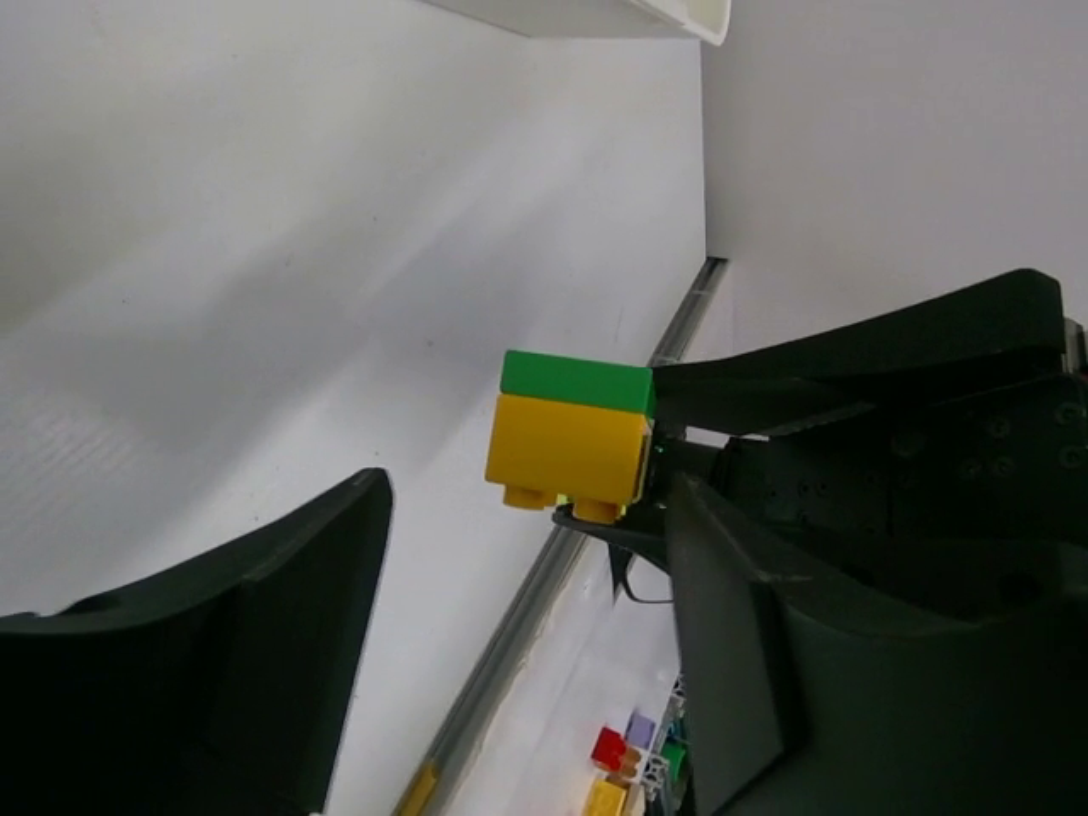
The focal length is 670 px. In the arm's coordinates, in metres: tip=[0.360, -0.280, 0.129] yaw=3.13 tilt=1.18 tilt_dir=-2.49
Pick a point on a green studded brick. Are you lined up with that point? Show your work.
Green studded brick: pixel (595, 383)
Going straight down, the gripper lands at: (512, 487)
Gap right in the picture: about 0.008 m
Gap up in the picture: about 0.025 m
Picture right, in the arm's axes = (cos(yaw), sin(yaw)) = (cos(3.13), sin(3.13)) = (-1.000, 0.012)
Picture up, in the arm's axes = (-sin(yaw), cos(yaw)) = (-0.012, -1.000)
Move = gap right * picture right + gap up * picture up = 0.008 * (-1.000, 0.012) + 0.025 * (-0.012, -1.000) = (-0.008, -0.025) m
Target = tip + move = (0.360, -0.280) + (-0.008, -0.025) = (0.352, -0.305) m
Length of the move = sqrt((-0.008)^2 + (-0.025)^2) = 0.026 m
Lined up (within 0.02 m)? 0.026 >= 0.02, so no
